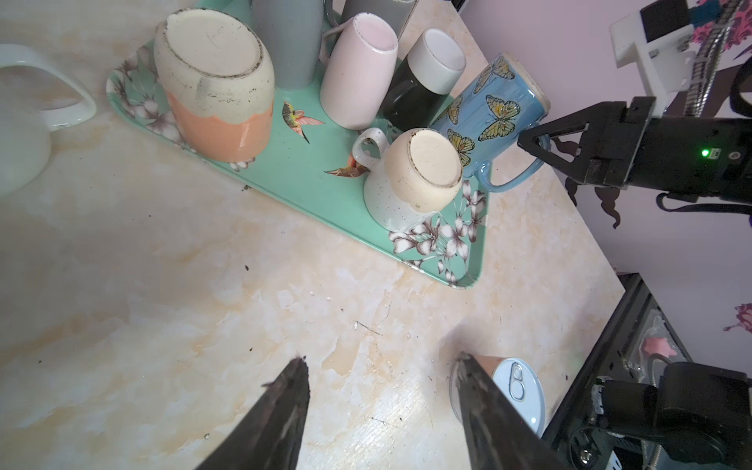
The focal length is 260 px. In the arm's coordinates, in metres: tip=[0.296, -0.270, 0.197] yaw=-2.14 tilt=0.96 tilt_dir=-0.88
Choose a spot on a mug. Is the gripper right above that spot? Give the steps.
Mug: at (496, 110)
Spot straight below the gripper: (298, 362)
Error right in the picture ≈ 0.164 m
Error up in the picture ≈ 0.235 m
Picture right, in the arm's axes = (cos(yaw), sin(yaw)) = (cos(-2.14), sin(-2.14)) = (-0.539, -0.842)
Picture up, in the arm's axes = (-sin(yaw), cos(yaw)) = (0.842, -0.539)
Move = error right × picture right + error up × picture up = 0.164 × (-0.539, -0.842) + 0.235 × (0.842, -0.539) = (0.109, -0.265) m
Goal = tip + move = (0.296, -0.270) + (0.109, -0.265) = (0.405, -0.535) m
Length of the move = √(0.109² + (-0.265)²) = 0.287 m
Lined up (within 0.02 m)? 0.287 ≥ 0.02, so no
